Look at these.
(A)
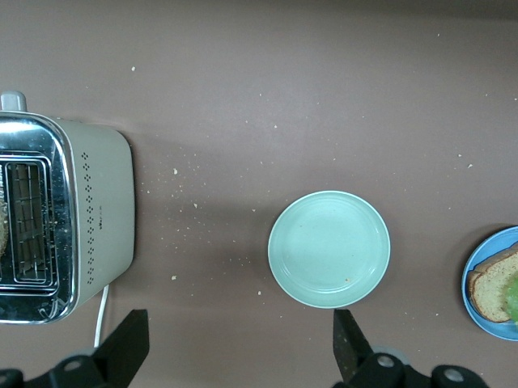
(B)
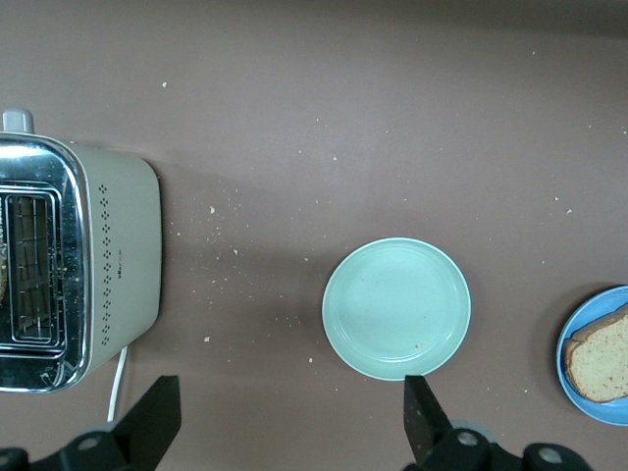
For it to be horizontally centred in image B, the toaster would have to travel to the right.
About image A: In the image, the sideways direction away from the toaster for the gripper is right.
